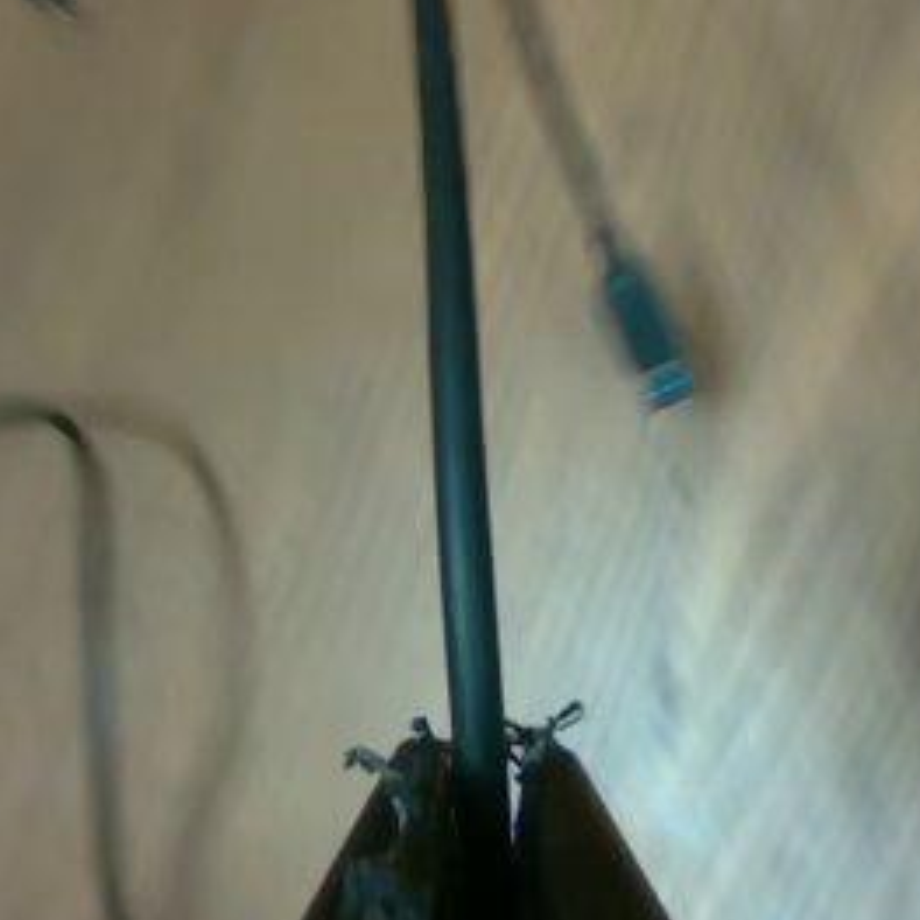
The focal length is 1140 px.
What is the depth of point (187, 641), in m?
0.344
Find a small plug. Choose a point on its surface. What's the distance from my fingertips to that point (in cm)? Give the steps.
Where the fingertips would meet: at (512, 813), depth ≈ 9.5 cm
Small plug: at (631, 292), depth ≈ 31.9 cm
Ahead = object depth - fingertip depth = 31.9 - 9.5 = 22.4 cm
Right of the fingertips ≈ 3.3 cm
Down from the fingertips ≈ -6.4 cm
Total distance = √(ahead² + right² + down²) = √(22.4² + 3.3² + (-6.4)²) = 23.5 cm
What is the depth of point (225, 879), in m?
0.327
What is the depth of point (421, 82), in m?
0.352
